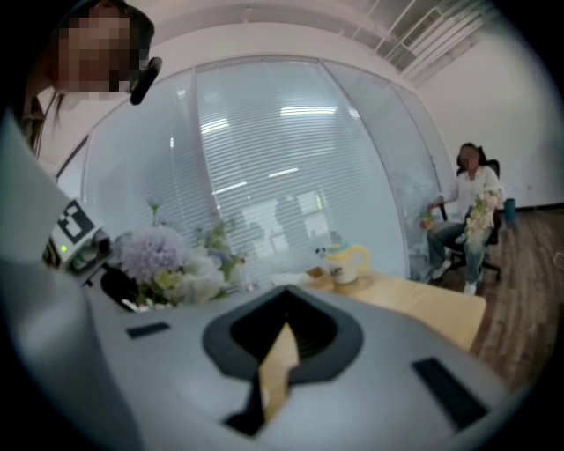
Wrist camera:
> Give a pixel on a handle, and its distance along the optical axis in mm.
(365, 258), 499 millimeters
